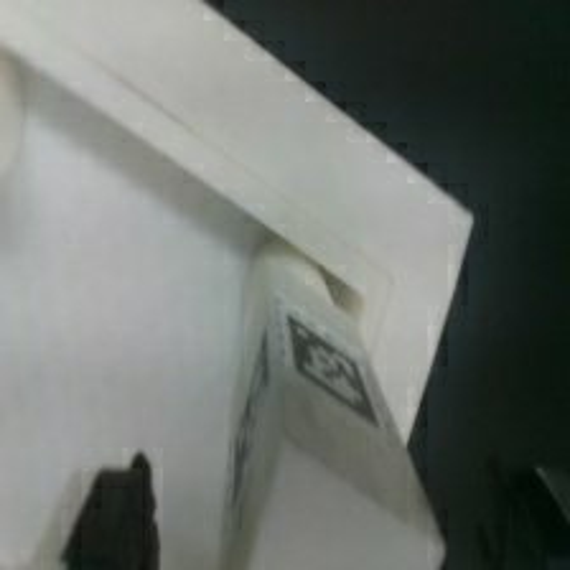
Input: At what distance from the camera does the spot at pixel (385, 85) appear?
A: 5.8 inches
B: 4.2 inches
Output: A: 5.8 inches
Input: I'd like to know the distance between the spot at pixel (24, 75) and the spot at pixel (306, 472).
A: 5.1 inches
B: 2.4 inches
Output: A: 5.1 inches
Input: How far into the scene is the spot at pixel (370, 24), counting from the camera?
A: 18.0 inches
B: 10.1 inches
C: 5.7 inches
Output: C: 5.7 inches
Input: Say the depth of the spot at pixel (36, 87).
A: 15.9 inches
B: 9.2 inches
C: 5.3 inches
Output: C: 5.3 inches
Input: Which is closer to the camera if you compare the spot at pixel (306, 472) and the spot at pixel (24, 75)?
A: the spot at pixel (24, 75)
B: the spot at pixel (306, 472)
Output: B: the spot at pixel (306, 472)
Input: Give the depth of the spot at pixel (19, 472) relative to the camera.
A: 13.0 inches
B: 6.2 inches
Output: B: 6.2 inches
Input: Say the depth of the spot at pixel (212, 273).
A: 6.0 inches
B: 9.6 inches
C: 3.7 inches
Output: A: 6.0 inches
